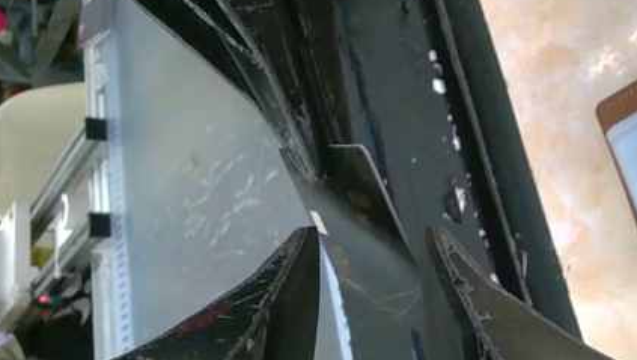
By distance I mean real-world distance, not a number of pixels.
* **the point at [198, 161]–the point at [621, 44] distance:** 40.5 centimeters
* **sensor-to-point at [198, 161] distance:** 58.8 centimeters
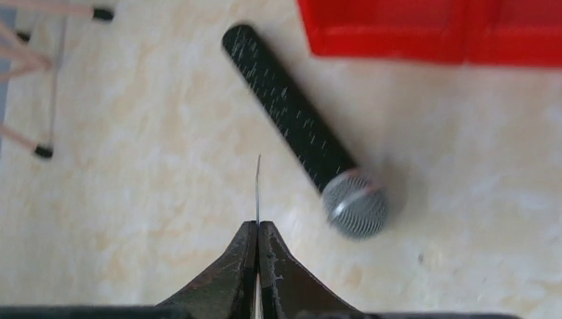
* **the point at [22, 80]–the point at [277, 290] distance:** 75.6 centimeters
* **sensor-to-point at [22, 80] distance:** 67.4 centimeters
